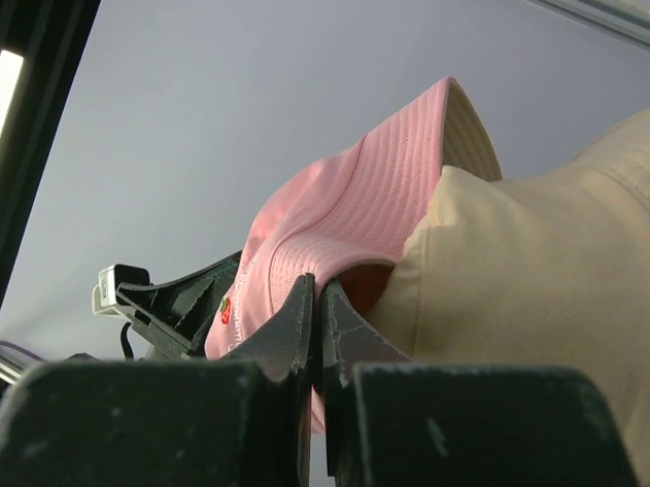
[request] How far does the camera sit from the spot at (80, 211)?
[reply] approx. 752 millimetres
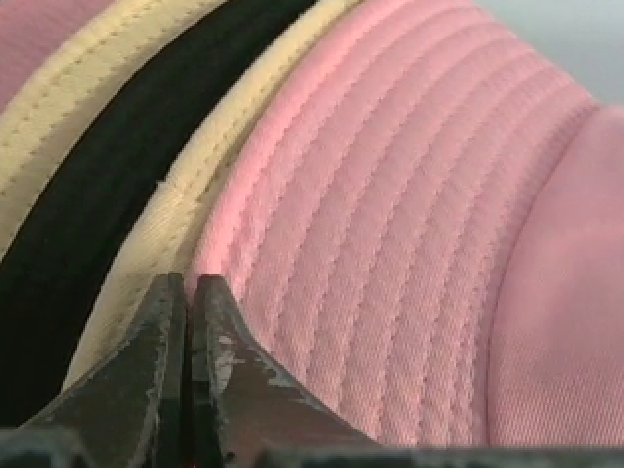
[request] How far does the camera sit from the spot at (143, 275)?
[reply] approx. 142 millimetres
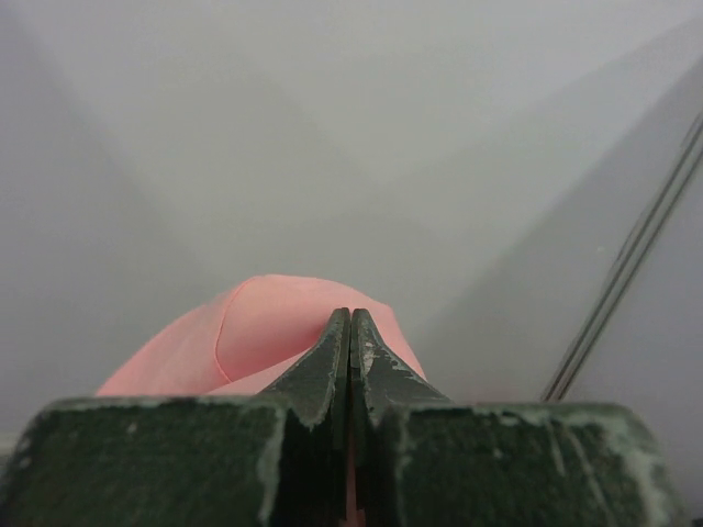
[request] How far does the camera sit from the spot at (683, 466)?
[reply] approx. 706 millimetres
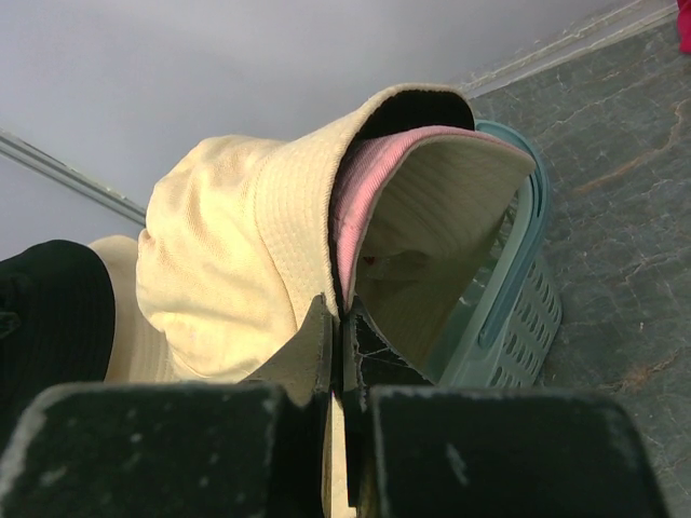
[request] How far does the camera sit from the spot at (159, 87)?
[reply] approx. 583 millimetres
